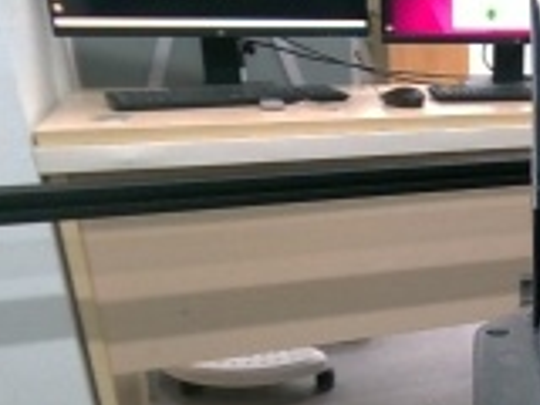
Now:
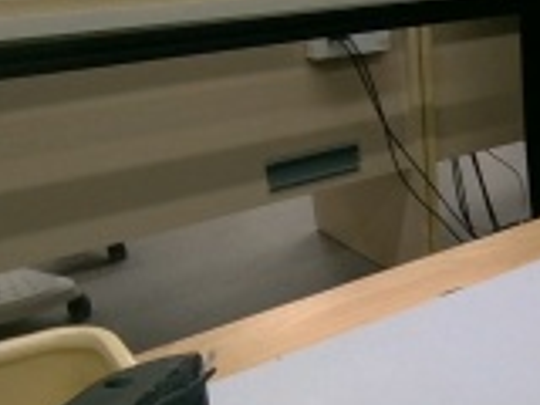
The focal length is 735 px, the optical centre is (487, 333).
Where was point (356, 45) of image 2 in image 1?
out of view
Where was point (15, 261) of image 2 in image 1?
[291, 342]
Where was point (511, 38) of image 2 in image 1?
out of view
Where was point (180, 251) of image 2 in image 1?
[418, 337]
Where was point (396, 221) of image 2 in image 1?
out of view
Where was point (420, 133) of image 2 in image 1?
out of view
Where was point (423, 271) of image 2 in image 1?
out of view
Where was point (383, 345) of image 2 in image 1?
out of view
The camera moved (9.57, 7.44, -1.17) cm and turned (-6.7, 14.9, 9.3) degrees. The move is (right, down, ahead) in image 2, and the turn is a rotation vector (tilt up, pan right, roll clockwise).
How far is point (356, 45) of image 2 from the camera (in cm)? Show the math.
In image 1: out of view, so can't triangulate
Estimated depth ≈ 144.9 cm
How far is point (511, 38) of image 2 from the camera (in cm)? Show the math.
In image 1: out of view, so can't triangulate
Estimated depth ≈ 172.1 cm
